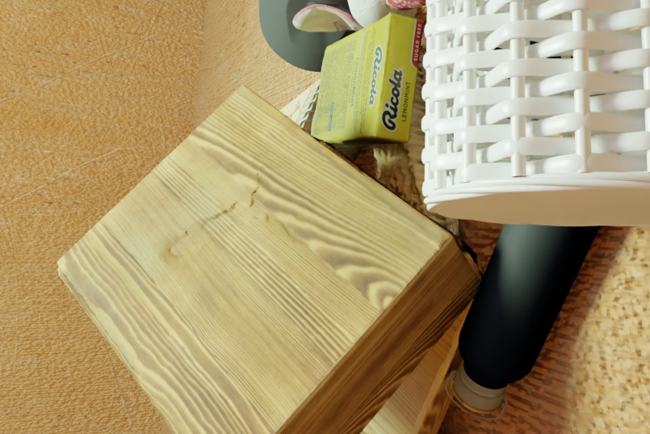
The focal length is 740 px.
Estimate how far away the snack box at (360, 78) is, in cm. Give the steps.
Opposite edges: (392, 12), (392, 143)
True size ≈ 13.6 cm
Size in the image = 143 - 12 = 131 px
Distance = focal length × true size / size in the image = 740 × 13.6 / 131 = 76.8 cm
